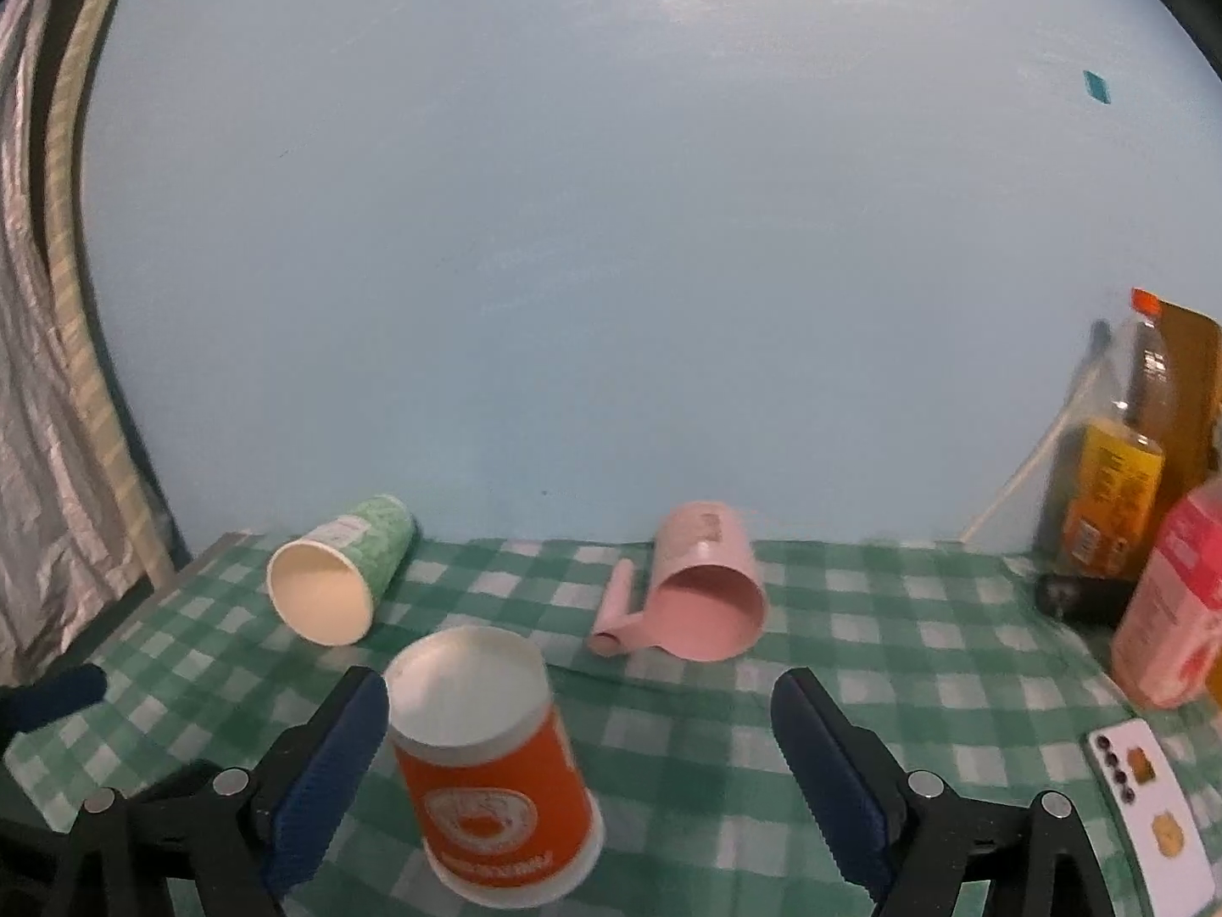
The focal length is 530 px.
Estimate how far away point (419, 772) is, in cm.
15.2
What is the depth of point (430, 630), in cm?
36.0
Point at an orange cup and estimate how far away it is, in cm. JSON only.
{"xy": [510, 817], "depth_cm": 16.1}
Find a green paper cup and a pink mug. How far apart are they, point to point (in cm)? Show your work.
Green paper cup: pixel (326, 579), depth ≈ 38.0 cm
Pink mug: pixel (703, 611), depth ≈ 34.0 cm
Offset across the image ≈ 28.3 cm
Depth offset = 38.0 - 34.0 = 4.0 cm
Total distance = √(offset across the image² + depth offset²) = √(28.3² + 4.0²) = 28.6 cm
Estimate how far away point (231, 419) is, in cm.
45.6
